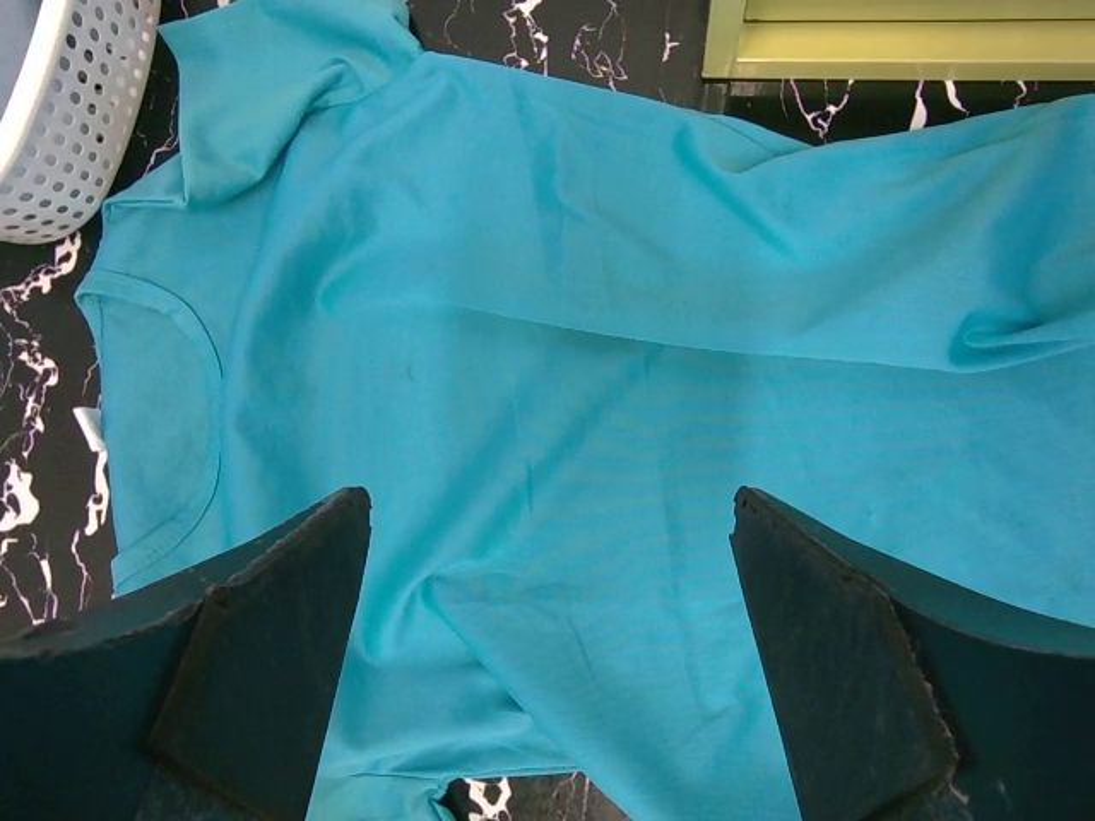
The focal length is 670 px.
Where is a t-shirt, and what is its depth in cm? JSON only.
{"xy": [550, 312], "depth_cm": 34.5}
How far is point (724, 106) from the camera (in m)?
0.35
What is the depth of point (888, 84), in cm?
33.4
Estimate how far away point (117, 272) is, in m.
0.38
